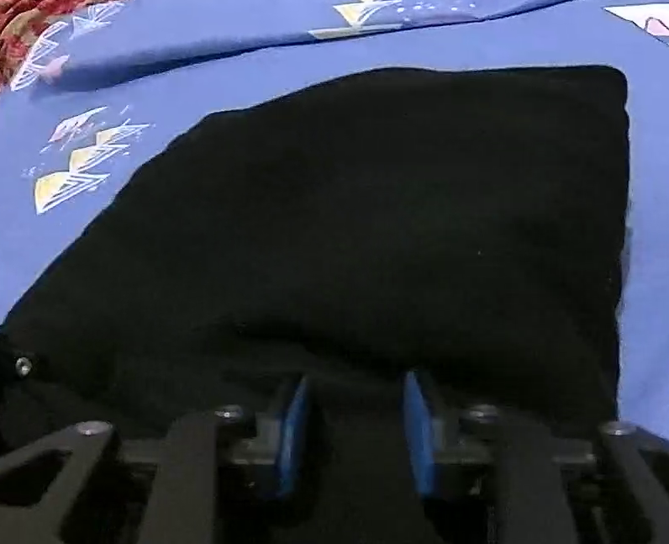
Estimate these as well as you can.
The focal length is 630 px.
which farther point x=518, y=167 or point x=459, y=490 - point x=518, y=167
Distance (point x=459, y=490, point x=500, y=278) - 6.5 cm
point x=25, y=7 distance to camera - 91.7 cm
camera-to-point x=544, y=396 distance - 13.2 cm
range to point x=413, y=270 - 14.7 cm
